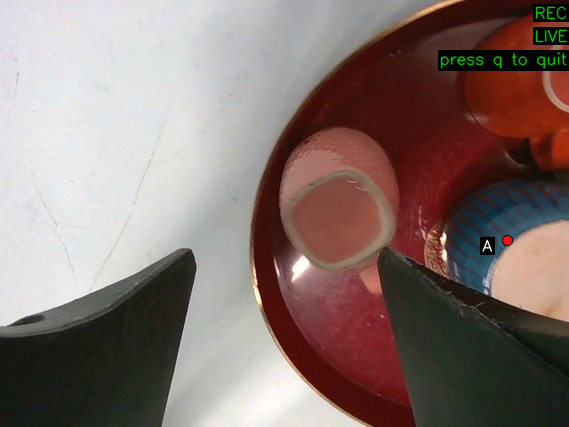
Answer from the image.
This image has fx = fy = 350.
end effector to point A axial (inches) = 0.5
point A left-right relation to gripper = right
